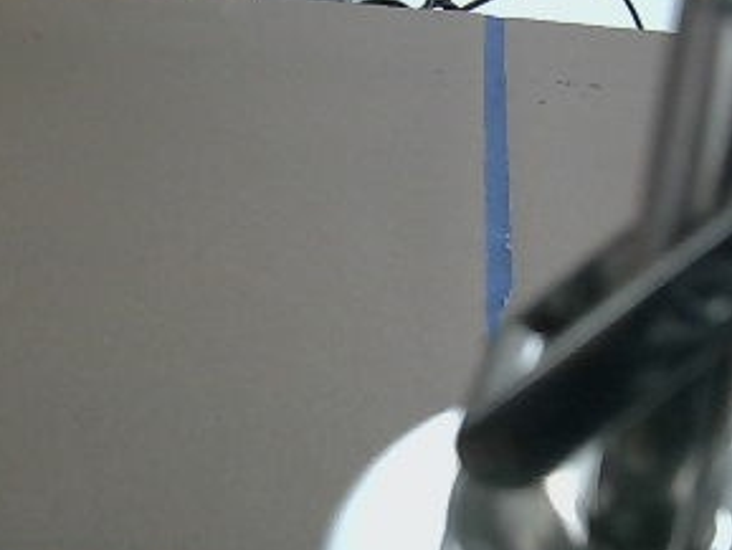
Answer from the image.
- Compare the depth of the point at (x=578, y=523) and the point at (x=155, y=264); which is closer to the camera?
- The point at (x=578, y=523)
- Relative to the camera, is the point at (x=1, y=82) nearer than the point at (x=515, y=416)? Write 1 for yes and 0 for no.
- 0
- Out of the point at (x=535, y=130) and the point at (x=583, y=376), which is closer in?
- The point at (x=583, y=376)
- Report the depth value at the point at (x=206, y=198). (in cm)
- 45.1 cm
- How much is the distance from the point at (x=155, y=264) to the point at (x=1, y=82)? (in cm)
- 15.9 cm
